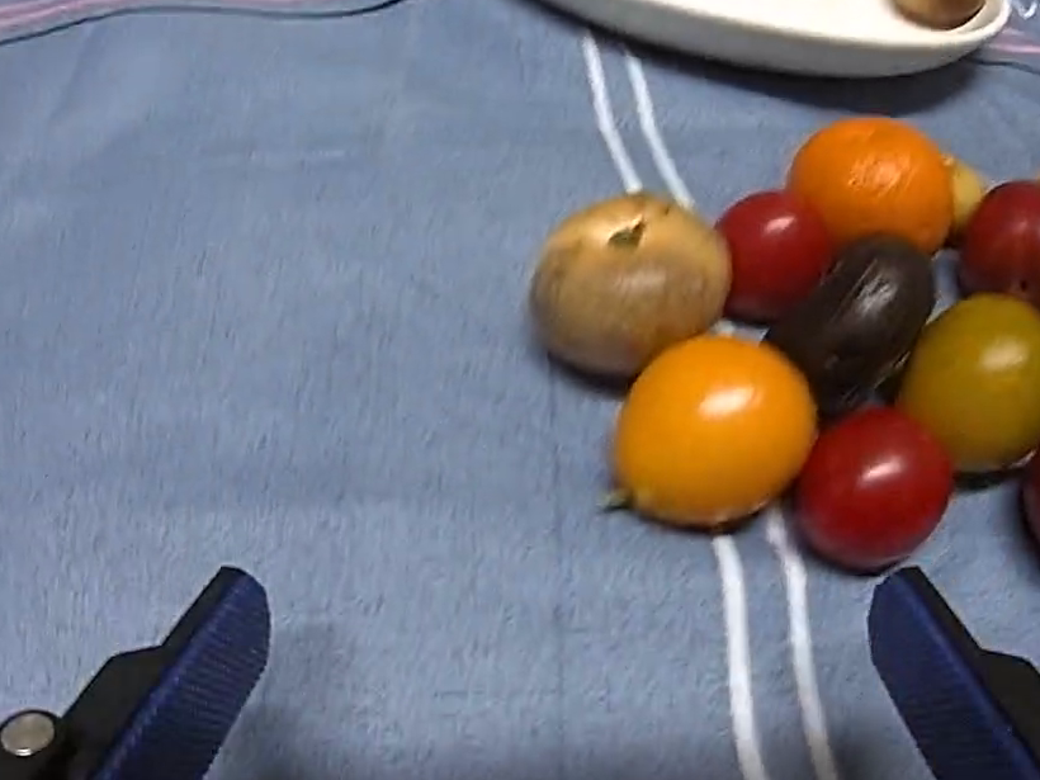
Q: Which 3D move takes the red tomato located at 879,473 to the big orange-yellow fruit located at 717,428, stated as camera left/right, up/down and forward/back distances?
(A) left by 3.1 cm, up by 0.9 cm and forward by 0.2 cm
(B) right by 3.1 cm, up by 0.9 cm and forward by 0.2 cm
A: A
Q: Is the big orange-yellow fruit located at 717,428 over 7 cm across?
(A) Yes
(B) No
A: B
